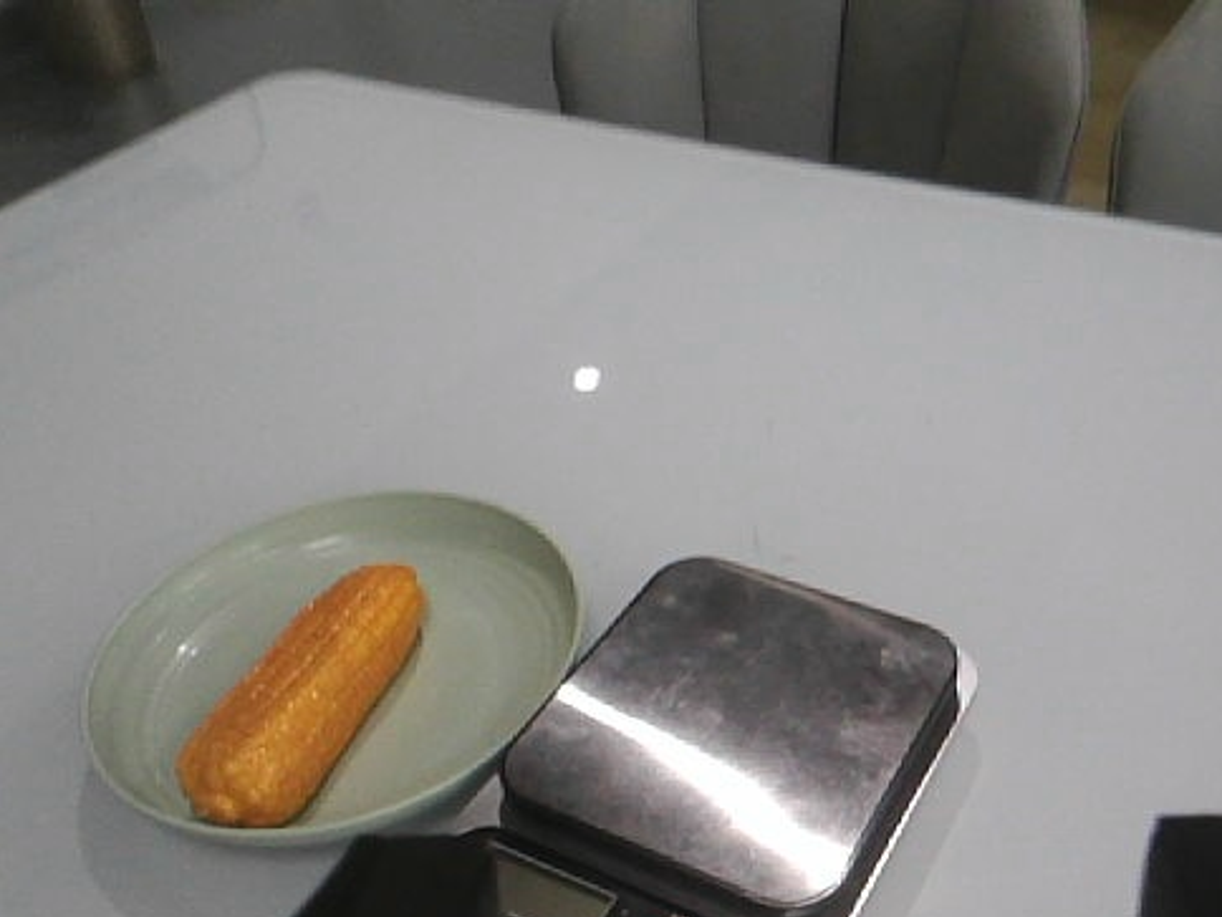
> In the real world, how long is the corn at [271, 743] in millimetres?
127
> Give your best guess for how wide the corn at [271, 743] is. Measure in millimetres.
45
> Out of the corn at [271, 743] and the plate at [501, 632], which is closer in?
corn
